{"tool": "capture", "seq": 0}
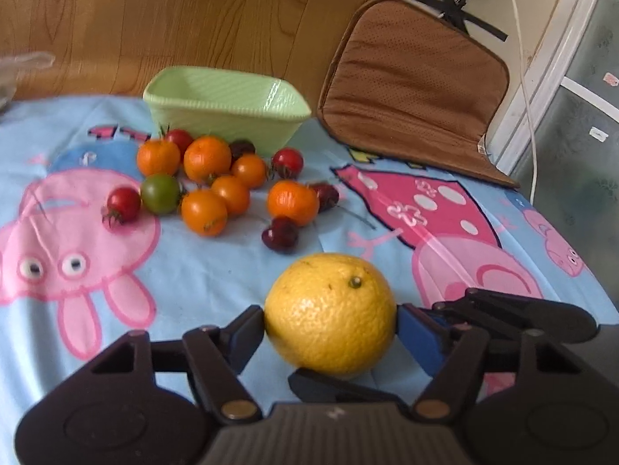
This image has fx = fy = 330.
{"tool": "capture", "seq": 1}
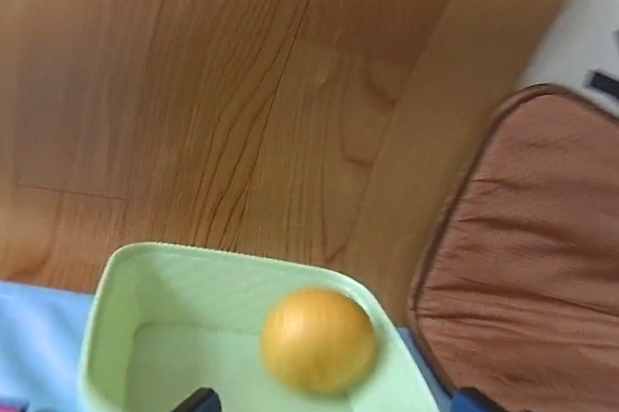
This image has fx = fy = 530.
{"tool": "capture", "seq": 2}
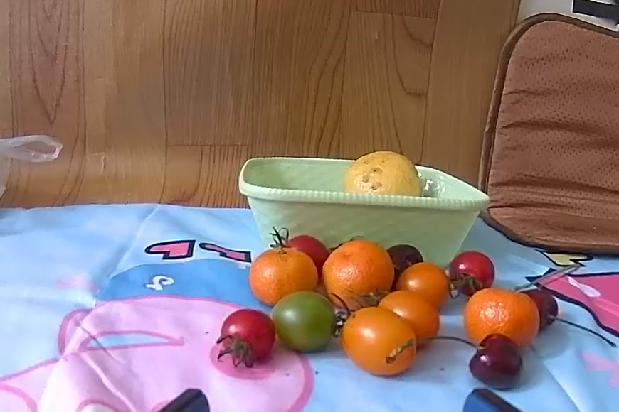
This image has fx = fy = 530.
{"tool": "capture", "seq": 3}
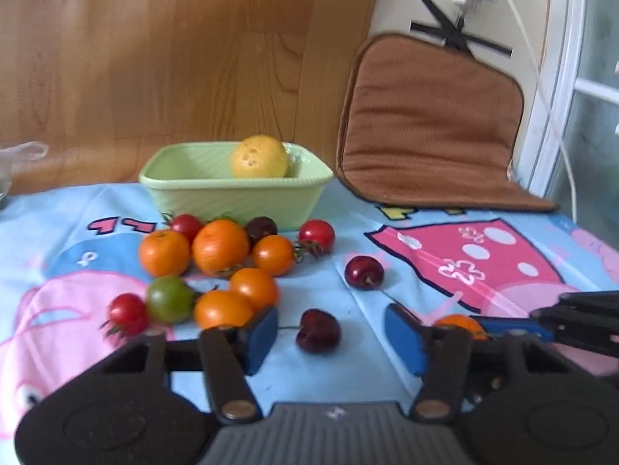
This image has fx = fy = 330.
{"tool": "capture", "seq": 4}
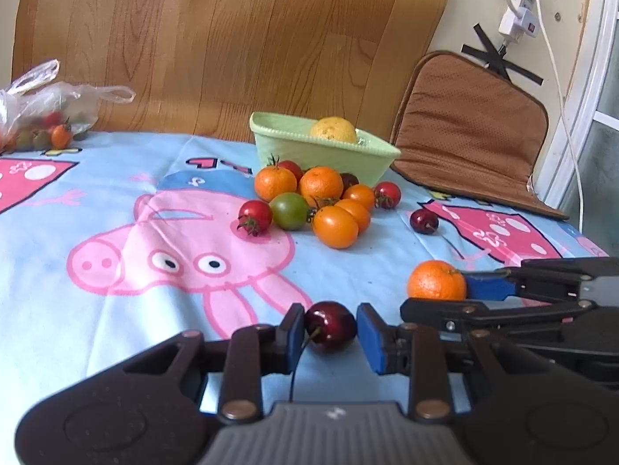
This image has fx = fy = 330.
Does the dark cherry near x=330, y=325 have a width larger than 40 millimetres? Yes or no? No.
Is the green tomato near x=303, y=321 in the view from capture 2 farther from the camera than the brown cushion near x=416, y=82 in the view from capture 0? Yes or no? No.
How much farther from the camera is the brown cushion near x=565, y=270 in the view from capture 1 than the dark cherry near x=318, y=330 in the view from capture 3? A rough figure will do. 309 millimetres.
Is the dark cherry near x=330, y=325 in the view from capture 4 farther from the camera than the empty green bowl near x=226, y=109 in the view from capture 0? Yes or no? No.
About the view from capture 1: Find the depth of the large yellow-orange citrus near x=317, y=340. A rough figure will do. 298 millimetres.
